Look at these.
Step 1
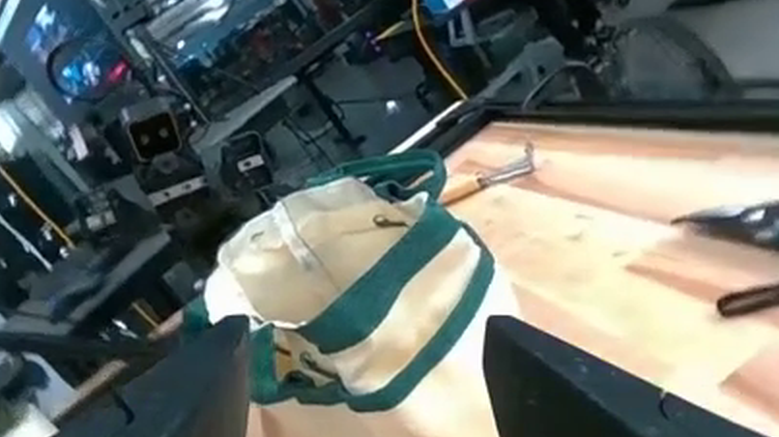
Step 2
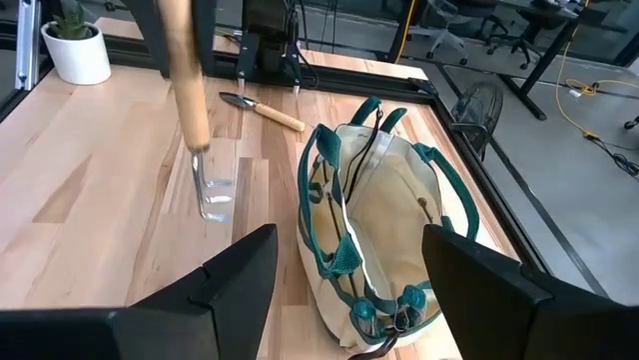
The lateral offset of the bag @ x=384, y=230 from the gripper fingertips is 6 cm right.
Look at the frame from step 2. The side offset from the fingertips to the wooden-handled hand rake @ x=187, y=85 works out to 9 cm left.
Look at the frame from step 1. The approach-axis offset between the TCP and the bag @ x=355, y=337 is 14 cm.
